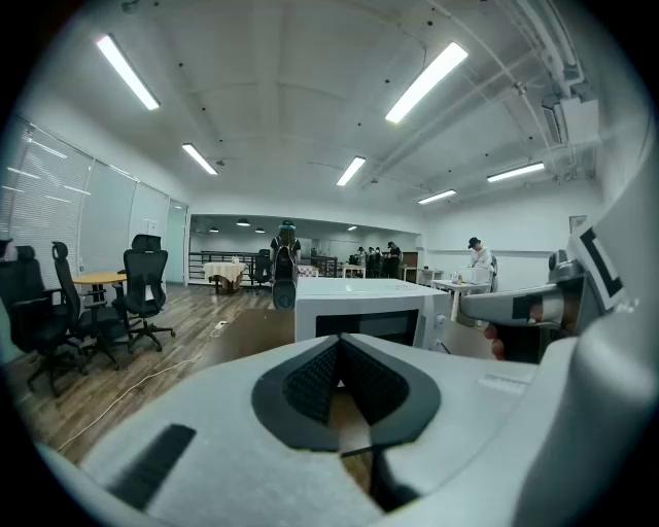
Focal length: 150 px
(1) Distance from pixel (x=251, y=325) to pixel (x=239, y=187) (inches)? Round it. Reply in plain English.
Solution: Measured point to point, pixel (x=239, y=187) and pixel (x=251, y=325) are 193 inches apart.
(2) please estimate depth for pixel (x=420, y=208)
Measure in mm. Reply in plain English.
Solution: From the lens, pixel (x=420, y=208) is about 5869 millimeters away.
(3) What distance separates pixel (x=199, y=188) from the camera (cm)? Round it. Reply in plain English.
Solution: The range from the camera to pixel (x=199, y=188) is 361 centimeters.
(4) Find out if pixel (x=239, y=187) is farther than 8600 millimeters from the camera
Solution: no
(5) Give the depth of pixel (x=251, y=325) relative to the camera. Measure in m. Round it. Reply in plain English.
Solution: The distance from the camera to pixel (x=251, y=325) is 0.69 meters.
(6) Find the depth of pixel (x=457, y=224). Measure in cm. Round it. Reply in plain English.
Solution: The distance between the lens and pixel (x=457, y=224) is 446 centimeters.
